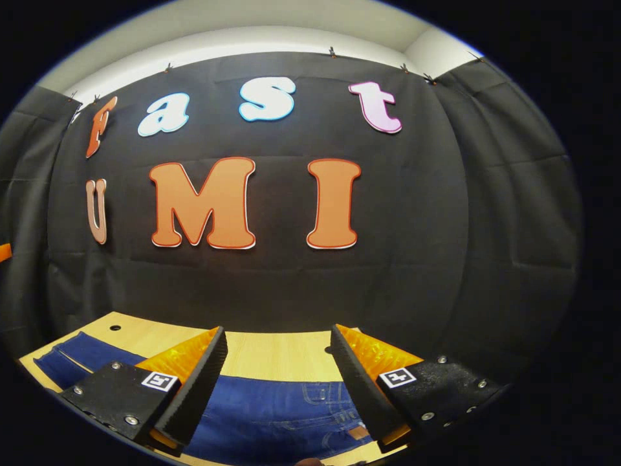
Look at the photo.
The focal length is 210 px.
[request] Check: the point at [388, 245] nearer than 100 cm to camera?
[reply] yes
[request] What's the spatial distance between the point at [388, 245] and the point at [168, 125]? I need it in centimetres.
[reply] around 89.2 cm
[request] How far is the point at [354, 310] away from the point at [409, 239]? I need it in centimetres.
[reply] around 33.1 cm
